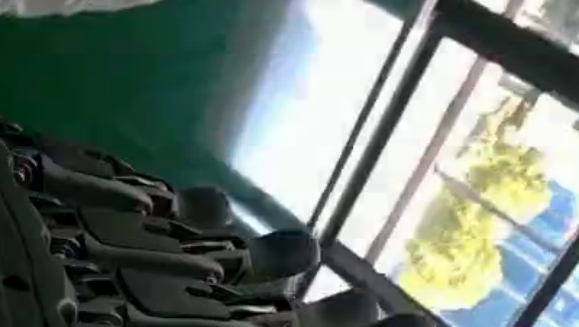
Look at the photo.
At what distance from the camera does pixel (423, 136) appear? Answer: about 8.5 feet
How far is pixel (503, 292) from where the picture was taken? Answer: about 8.4 feet
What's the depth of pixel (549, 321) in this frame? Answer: about 8.1 feet
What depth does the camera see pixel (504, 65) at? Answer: about 7.8 feet
